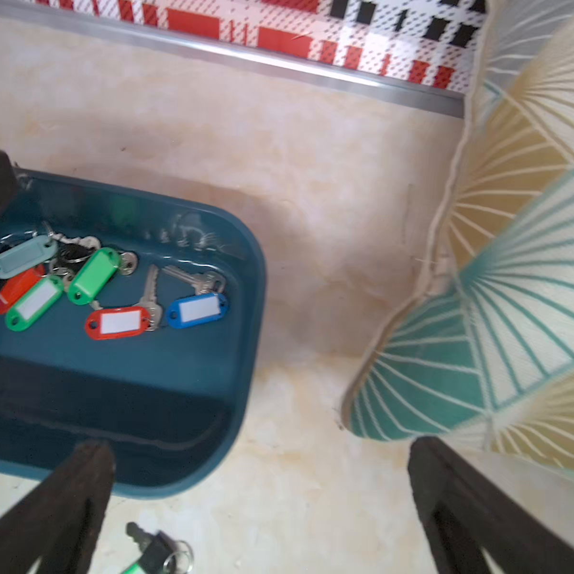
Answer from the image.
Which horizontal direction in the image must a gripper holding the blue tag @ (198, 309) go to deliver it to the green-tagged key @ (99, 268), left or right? left
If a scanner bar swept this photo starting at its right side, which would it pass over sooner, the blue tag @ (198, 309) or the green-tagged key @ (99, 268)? the blue tag
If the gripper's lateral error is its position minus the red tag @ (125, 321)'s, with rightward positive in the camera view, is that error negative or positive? positive
